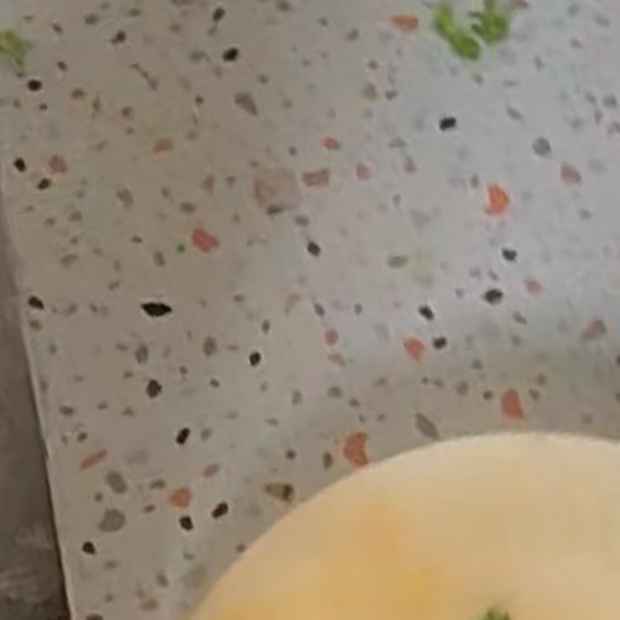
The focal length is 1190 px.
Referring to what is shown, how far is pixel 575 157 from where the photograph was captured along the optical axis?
0.73 metres

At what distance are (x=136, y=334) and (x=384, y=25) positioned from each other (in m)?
0.25

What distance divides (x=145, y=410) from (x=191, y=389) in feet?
0.10

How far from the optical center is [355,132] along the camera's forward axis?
0.73 m

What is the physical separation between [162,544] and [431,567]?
0.16 metres

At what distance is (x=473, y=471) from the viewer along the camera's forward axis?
0.61 m

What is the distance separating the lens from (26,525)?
1.42 meters

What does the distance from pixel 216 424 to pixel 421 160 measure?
0.670 ft

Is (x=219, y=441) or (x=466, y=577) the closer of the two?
(x=466, y=577)

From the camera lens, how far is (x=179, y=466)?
2.227 feet

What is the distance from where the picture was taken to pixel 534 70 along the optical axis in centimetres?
74.3

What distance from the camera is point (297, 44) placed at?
0.75 metres

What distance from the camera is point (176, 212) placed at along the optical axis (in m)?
0.72

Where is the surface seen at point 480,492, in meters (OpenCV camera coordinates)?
(0.088, 0.094, 0.610)

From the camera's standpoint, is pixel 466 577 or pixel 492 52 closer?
pixel 466 577

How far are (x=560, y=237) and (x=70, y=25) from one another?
1.099ft

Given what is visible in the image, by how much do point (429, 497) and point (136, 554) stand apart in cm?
17.2

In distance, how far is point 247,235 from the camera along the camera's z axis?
0.72 meters

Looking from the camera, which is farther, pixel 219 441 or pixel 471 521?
pixel 219 441

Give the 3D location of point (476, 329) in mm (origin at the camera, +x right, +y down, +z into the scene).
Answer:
(98, 11, 697)

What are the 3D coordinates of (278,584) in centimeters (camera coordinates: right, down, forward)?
(-1.6, 14.1, 61.0)
